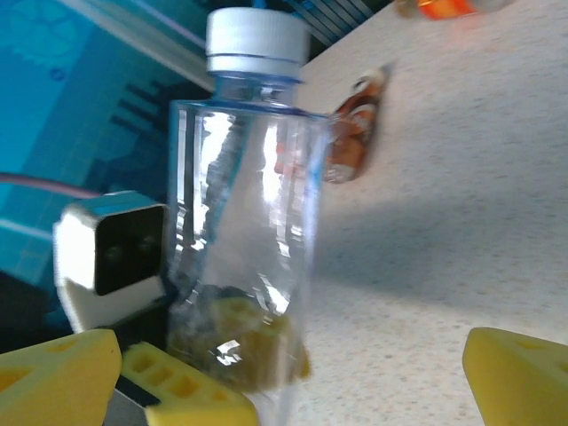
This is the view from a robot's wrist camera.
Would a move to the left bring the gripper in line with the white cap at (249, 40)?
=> yes
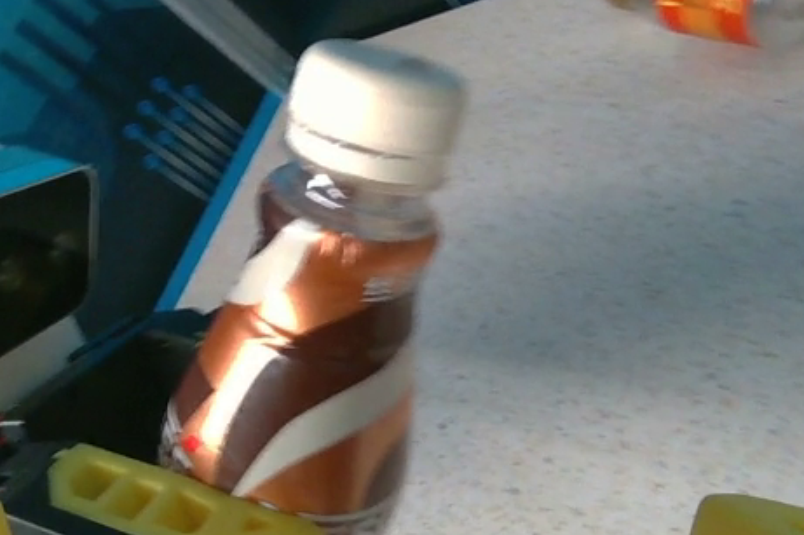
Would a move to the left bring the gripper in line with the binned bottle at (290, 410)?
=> yes
